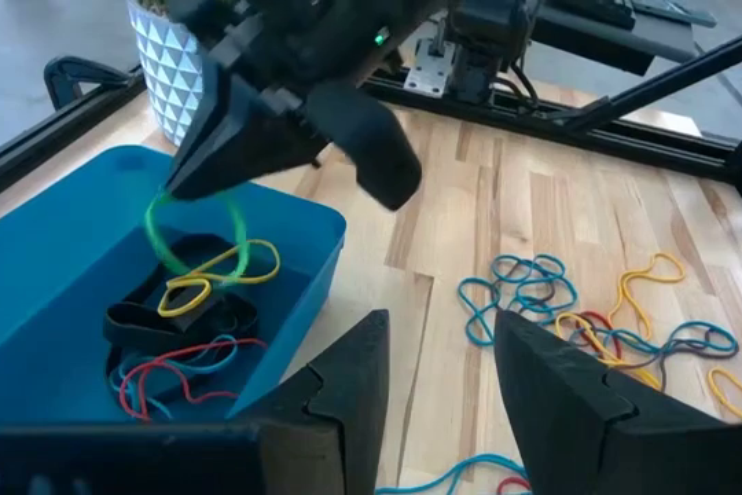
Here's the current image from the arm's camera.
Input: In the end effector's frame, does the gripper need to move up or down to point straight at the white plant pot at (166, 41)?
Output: up
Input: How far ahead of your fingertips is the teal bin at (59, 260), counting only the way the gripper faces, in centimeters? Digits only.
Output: 18
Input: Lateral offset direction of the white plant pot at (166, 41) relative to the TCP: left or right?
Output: left
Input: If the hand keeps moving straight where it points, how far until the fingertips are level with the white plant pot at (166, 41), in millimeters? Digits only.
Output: 296
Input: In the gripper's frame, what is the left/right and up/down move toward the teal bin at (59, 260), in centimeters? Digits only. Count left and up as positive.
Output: (24, -5)
